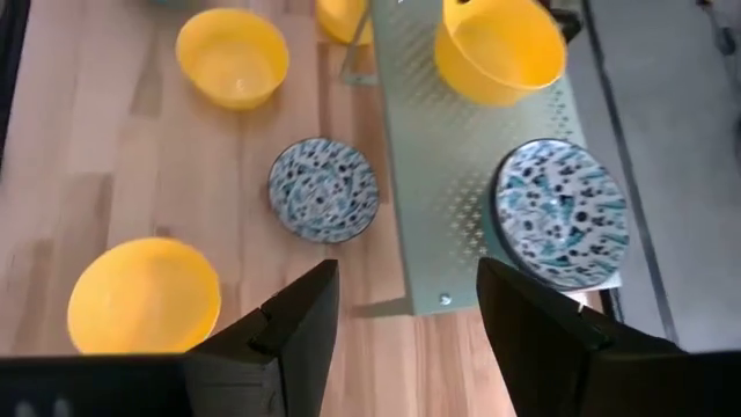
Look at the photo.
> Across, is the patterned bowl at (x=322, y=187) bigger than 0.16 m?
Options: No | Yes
No
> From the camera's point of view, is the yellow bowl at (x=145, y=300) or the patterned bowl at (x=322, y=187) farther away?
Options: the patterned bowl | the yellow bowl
the patterned bowl
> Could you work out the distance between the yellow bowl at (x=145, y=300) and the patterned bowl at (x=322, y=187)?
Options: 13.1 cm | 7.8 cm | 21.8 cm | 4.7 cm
21.8 cm
